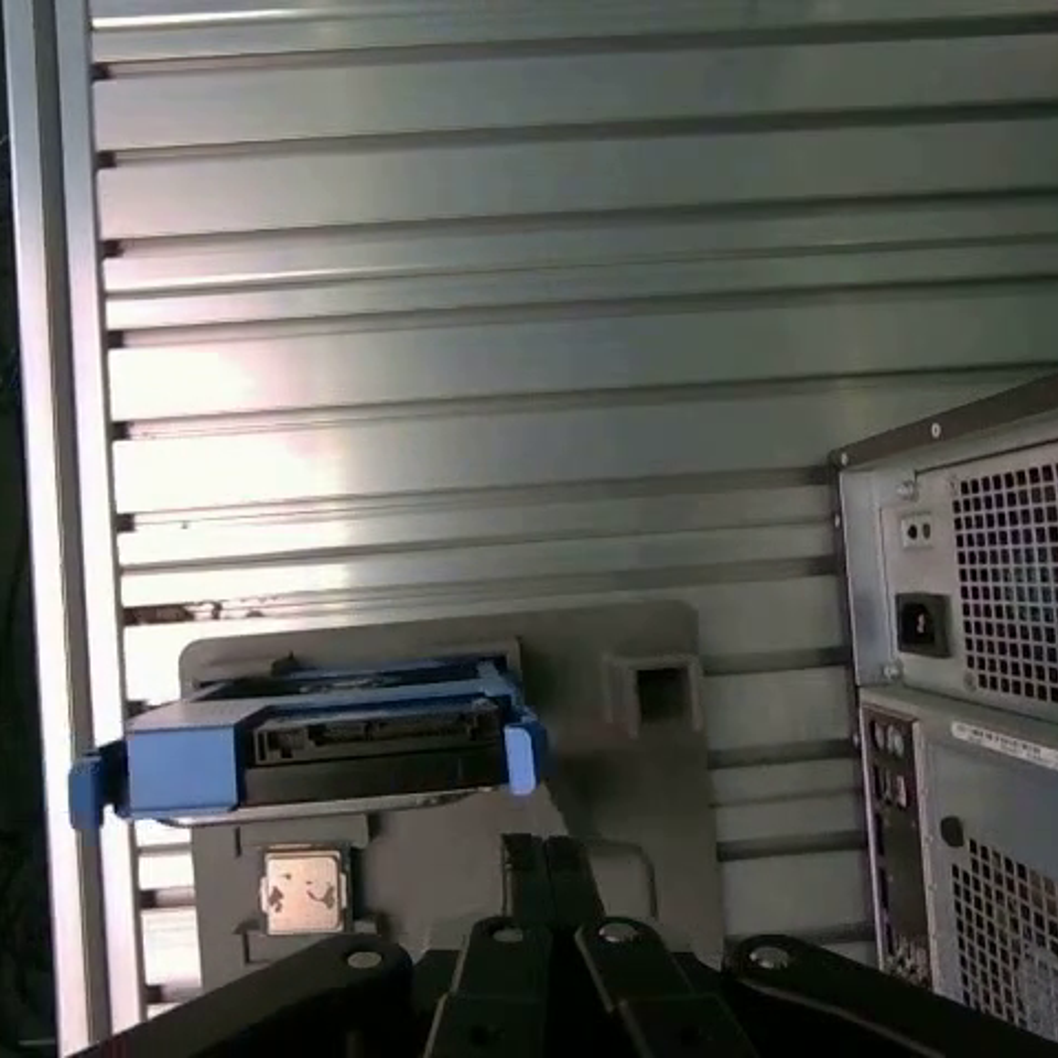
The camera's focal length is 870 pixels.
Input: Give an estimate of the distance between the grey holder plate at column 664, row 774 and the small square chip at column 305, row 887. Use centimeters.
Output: 15.5 cm
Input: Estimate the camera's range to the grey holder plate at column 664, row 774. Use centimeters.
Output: 37.0 cm
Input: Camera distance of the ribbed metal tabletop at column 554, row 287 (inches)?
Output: 15.0 in
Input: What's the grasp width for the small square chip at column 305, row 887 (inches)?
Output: 1.3 in
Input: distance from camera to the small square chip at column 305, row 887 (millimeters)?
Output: 348 mm
